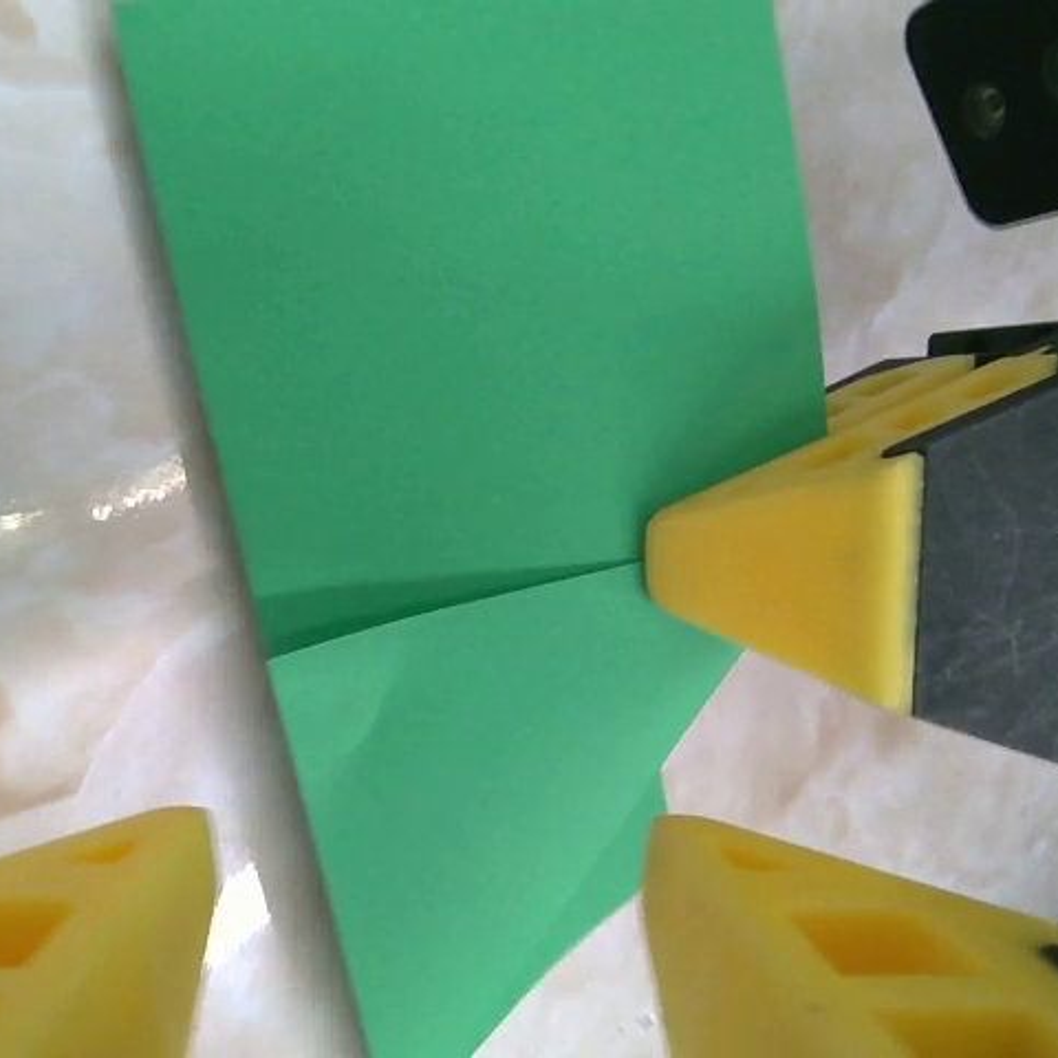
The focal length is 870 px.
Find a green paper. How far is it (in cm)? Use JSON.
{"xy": [486, 810], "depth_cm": 15.0}
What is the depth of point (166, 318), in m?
0.136
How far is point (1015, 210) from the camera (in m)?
0.147
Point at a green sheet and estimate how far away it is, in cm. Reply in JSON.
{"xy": [486, 241], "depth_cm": 13.1}
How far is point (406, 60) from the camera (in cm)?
12.6
